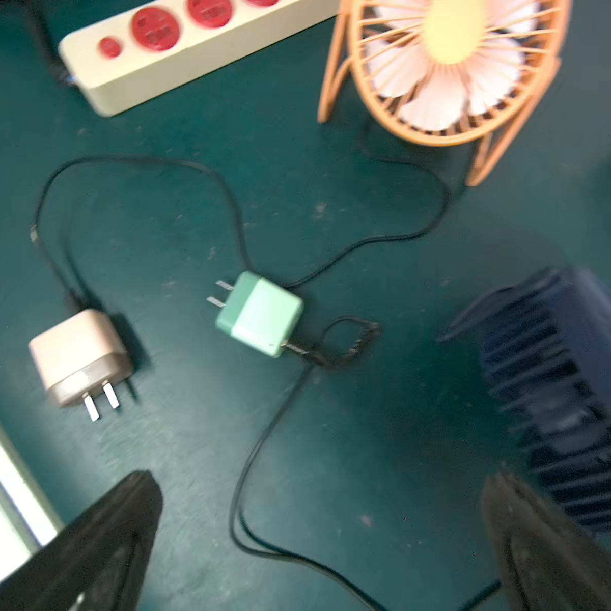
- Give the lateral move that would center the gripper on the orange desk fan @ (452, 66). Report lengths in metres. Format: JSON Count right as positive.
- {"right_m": 0.088}
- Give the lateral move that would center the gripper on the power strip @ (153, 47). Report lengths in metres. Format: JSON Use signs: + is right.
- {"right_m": -0.128}
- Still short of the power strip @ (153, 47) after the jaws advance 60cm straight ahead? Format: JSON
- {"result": false}
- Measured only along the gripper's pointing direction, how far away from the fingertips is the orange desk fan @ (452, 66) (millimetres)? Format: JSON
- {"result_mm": 213}
